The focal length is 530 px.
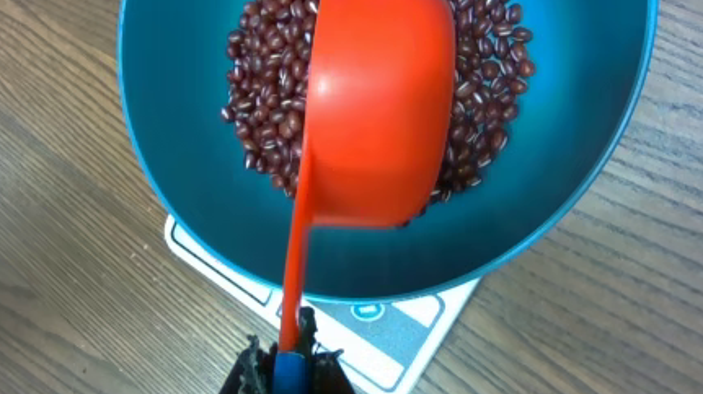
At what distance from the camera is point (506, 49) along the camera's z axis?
7.84 inches

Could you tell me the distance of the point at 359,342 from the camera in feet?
0.824

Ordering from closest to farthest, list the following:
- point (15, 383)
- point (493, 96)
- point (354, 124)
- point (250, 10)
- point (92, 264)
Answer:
point (354, 124), point (493, 96), point (250, 10), point (92, 264), point (15, 383)

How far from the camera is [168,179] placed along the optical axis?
185 mm

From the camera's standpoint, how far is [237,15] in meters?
0.224

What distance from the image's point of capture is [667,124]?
0.225m

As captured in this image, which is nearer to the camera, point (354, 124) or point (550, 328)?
point (354, 124)

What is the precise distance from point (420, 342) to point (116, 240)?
193mm

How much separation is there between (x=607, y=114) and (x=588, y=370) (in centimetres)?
13.7

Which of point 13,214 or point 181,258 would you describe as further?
point 13,214

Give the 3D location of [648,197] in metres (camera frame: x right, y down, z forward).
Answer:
(0.121, 0.000, 0.228)

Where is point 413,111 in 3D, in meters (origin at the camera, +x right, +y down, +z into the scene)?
(0.014, -0.020, 0.127)

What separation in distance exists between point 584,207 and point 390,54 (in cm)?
14.8

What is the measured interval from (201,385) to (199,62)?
186 mm

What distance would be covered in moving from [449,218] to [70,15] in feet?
0.892

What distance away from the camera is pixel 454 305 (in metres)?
0.233

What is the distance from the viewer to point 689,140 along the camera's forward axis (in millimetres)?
223

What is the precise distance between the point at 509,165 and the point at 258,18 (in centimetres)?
11.8

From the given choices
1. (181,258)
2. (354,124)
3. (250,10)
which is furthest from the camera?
(181,258)

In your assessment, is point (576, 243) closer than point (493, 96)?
No

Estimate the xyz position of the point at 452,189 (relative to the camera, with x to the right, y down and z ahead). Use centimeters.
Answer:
(3.8, -0.3, 20.6)

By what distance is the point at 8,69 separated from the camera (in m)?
0.335

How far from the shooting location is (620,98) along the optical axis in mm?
141
